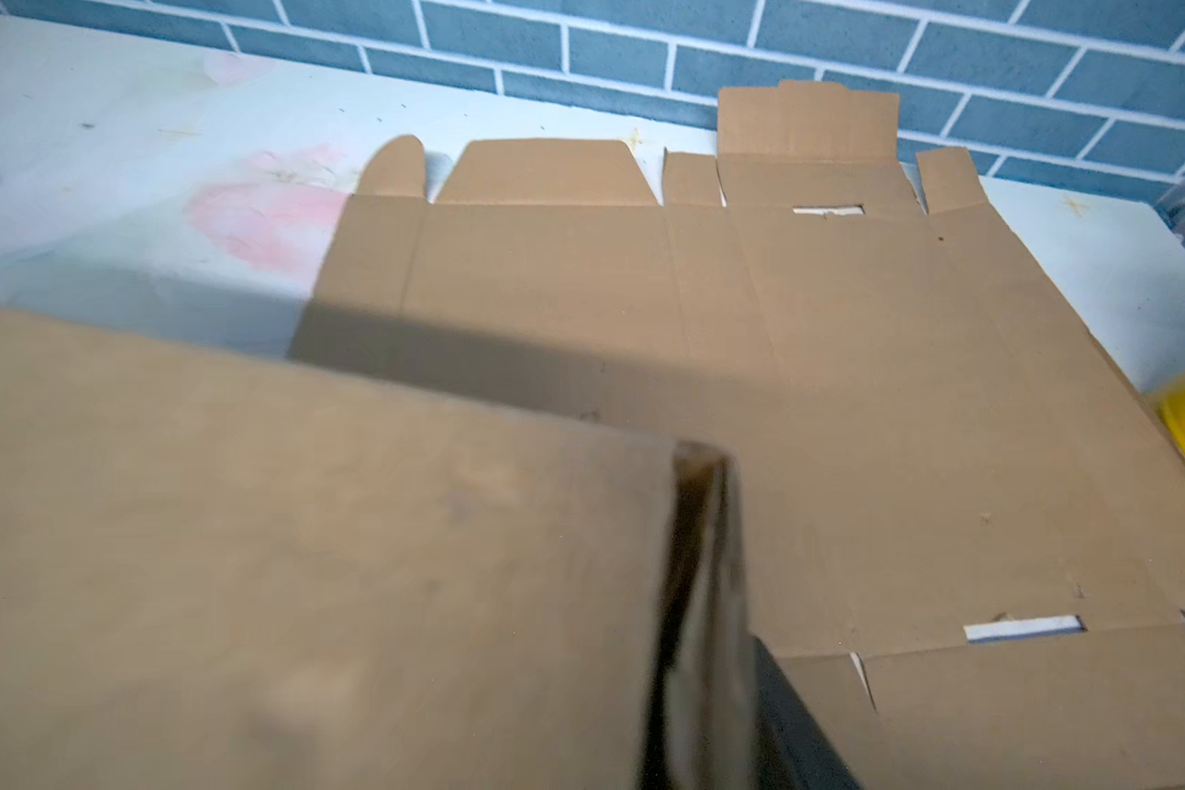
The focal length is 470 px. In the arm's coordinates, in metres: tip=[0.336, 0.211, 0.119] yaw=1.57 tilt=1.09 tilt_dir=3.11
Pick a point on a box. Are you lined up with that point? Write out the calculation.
Box: at (798, 320)
Going straight down, the gripper lands at: (620, 705)
Error right in the picture ≈ 0.110 m
Error up in the picture ≈ 0.190 m
Picture right, in the arm's axes = (cos(yaw), sin(yaw)) = (cos(1.57), sin(1.57)) = (0.001, 1.000)
Picture up, in the arm's axes = (-sin(yaw), cos(yaw)) = (-1.000, 0.001)
Move = error right · picture right + error up · picture up = 0.110 · (0.001, 1.000) + 0.190 · (-1.000, 0.001) = (-0.190, 0.110) m
Goal = tip + move = (0.336, 0.211) + (-0.190, 0.110) = (0.146, 0.321) m
Distance to move = √((-0.190)² + 0.110²) = 0.220 m
Lined up (within 0.02 m)? 0.220 ≥ 0.02, so no
